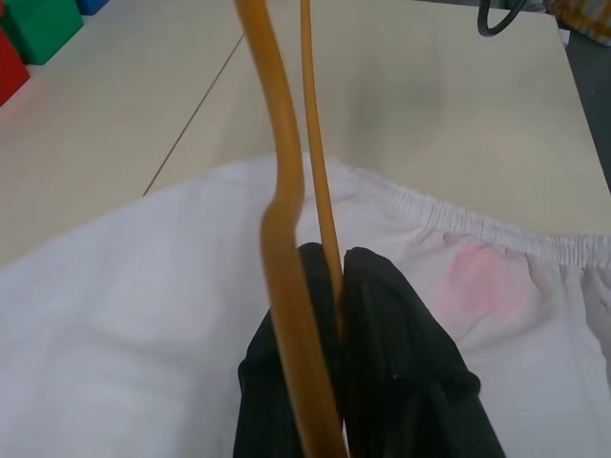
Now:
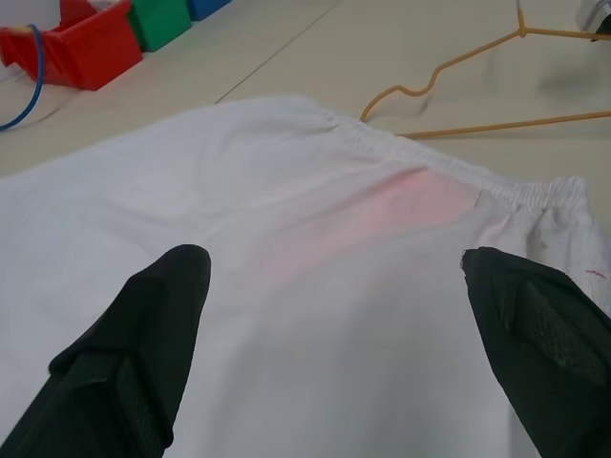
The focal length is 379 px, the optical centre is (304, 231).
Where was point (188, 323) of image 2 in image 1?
on the gripper
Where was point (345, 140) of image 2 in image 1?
[366, 202]
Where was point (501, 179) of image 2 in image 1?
[538, 240]
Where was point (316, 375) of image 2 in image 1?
out of view
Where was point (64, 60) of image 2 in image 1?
out of view
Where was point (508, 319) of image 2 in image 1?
on the gripper
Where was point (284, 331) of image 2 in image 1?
out of view
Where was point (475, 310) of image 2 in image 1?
on the gripper
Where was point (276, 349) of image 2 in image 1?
out of view
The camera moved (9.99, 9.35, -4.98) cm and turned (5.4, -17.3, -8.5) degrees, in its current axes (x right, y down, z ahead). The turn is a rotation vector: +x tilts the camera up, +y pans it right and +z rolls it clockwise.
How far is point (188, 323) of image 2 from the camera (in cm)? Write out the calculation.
Match in image 1: it moves with the camera, so can't triangulate
Estimated depth ≈ 8.4 cm
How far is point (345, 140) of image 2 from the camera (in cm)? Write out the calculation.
Match in image 1: (366, 202)
Lens distortion: small
With the camera's turn undone = (366, 202) rotated by (-5.4, 17.3, 8.5) degrees = (494, 256)
Shift in x = 494 - 345 = 149 px
Pixels from centre = 494 - 304 = 190 px
Depth = (focal length * move right - pixels from centre * move ahead) / shift = (379 * 9.99 - 190 * (-4.98)) / 149 = (3786.21 - (-946.2)) / 149 = 4732.41 / 149 = 31.8 cm
